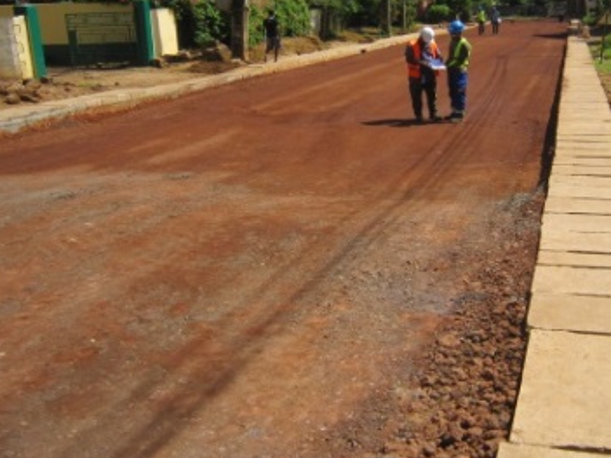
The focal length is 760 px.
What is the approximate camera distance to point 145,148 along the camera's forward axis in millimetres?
10456

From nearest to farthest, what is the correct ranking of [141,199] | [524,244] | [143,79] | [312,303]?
1. [312,303]
2. [524,244]
3. [141,199]
4. [143,79]

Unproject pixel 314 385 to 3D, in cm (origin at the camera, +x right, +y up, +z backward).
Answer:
(5, -76, -380)

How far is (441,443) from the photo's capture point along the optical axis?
324 centimetres

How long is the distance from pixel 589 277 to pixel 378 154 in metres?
5.19

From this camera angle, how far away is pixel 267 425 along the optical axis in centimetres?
347

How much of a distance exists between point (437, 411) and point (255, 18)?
23.6m

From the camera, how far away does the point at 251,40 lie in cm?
2510

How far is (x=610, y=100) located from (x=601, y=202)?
8.64 metres

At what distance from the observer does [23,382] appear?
3.99 metres

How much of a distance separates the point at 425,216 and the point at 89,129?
7.39 m

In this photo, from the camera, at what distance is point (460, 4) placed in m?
57.8

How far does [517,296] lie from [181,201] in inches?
150

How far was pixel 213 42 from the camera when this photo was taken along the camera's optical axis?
23.5m

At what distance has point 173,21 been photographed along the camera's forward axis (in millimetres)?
22644

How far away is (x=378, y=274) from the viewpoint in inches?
208

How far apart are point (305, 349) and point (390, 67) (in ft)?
61.6

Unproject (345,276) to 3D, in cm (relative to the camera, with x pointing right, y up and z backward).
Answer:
(28, -32, -526)

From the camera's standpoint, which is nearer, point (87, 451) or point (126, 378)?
point (87, 451)

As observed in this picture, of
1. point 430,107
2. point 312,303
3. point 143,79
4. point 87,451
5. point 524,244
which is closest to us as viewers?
point 87,451

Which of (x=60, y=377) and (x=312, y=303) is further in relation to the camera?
(x=312, y=303)

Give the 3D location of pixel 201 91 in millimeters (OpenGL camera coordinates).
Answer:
(-2277, 3041, -17015)

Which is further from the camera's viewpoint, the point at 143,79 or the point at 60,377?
the point at 143,79
